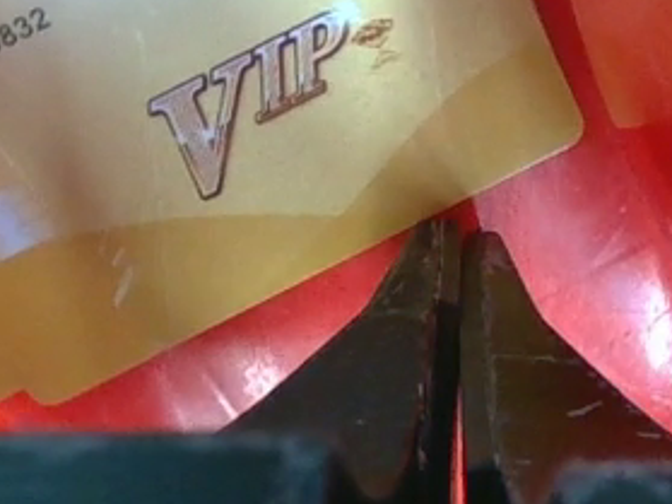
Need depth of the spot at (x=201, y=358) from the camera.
15.5 cm from the camera.
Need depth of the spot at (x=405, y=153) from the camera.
13.9 cm from the camera.
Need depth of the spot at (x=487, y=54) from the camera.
13.4 cm from the camera.
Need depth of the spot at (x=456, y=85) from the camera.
13.6 cm from the camera.
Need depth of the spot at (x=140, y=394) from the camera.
15.7 cm from the camera.
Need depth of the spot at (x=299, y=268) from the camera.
14.5 cm from the camera.
